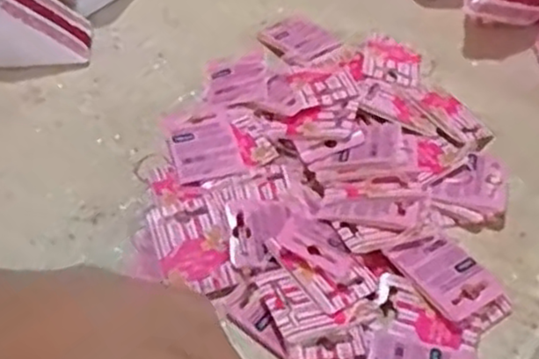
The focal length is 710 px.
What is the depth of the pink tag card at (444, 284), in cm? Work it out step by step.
Endpoints: (411, 241), (482, 312)
True size ~ 6.1 cm
Size in the image = sqrt((482 - 411)**2 + (312 - 241)**2) = 100 px
Depth = focal length * true size / size in the image = 710 * 6.1 / 100 = 43.3 cm
